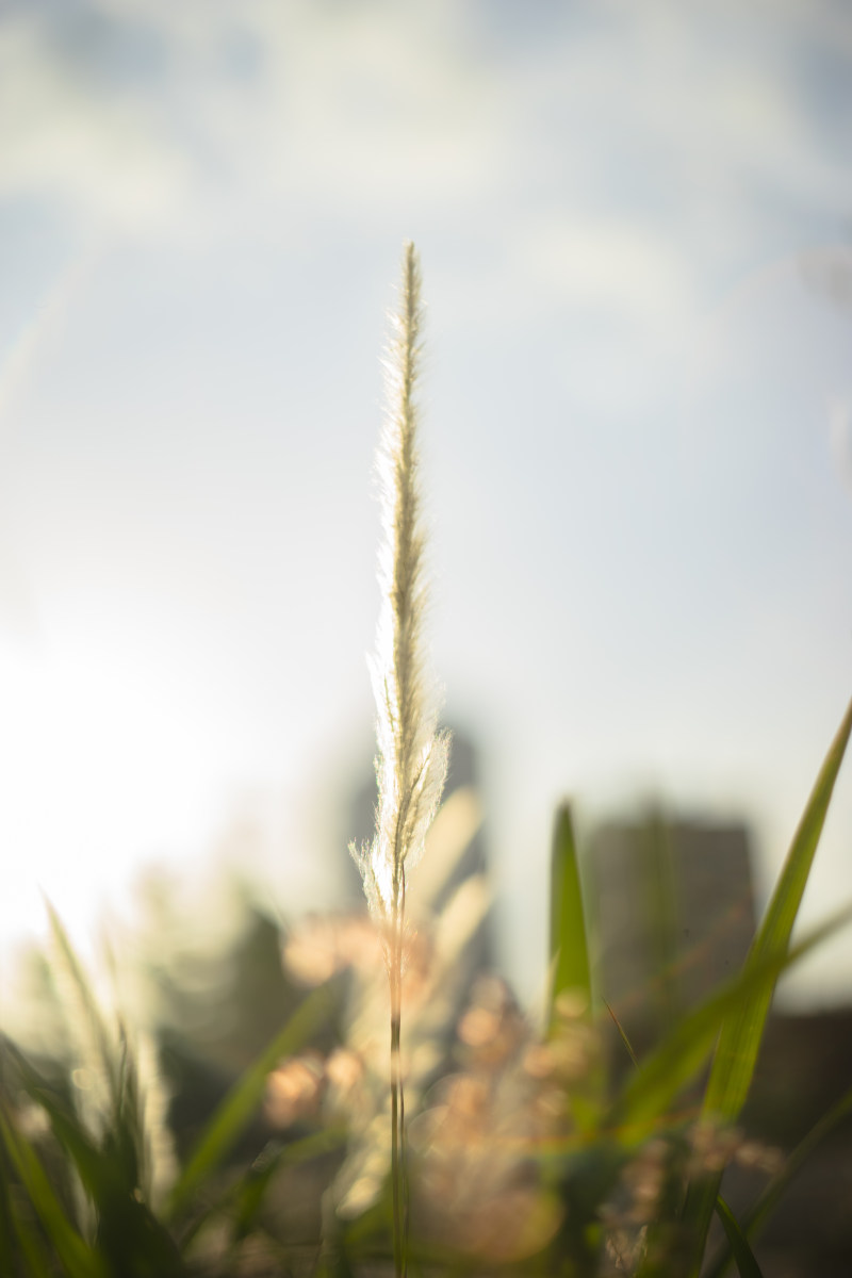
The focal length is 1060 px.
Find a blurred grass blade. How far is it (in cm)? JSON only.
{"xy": [244, 1100], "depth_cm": 31.6}
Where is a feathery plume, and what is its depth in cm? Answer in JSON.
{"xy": [402, 633], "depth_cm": 23.1}
